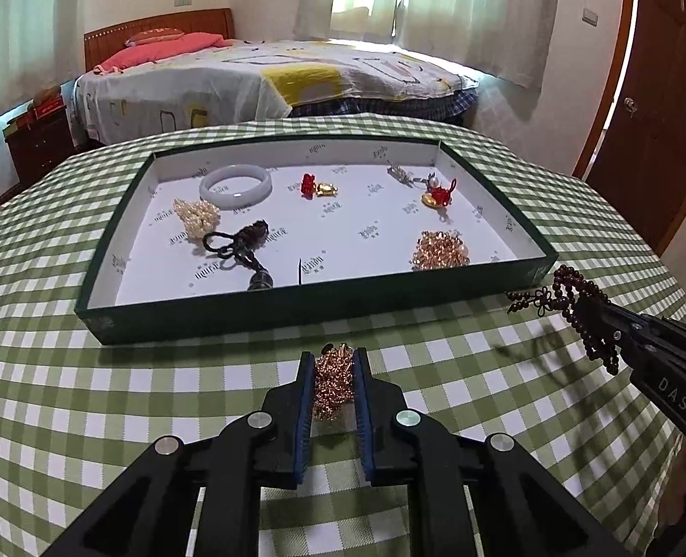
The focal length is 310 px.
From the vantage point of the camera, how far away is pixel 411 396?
5.97 inches

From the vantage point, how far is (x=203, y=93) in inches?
22.11

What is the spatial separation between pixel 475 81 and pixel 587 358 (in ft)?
5.793

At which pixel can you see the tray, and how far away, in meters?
(281, 306), 0.158 meters

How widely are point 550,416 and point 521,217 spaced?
0.562ft

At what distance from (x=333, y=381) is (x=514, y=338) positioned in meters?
0.139

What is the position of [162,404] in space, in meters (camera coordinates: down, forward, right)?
(0.066, 0.130, -0.094)

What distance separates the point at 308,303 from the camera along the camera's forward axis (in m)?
0.161

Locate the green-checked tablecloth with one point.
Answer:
[81, 399]

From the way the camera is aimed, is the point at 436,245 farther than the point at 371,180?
No

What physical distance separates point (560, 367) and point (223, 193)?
1.048ft

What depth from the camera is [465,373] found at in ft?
0.540

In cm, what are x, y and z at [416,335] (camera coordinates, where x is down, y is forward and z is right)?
(3.5, 18.0, 4.5)

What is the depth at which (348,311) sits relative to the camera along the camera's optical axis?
0.583ft

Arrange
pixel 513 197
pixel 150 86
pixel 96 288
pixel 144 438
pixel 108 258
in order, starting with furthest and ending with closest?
pixel 150 86
pixel 513 197
pixel 108 258
pixel 96 288
pixel 144 438

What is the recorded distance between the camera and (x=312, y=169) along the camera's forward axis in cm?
31.2

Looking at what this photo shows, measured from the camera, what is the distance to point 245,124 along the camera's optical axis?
42.9cm

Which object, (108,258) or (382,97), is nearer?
(108,258)

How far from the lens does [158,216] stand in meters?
0.234
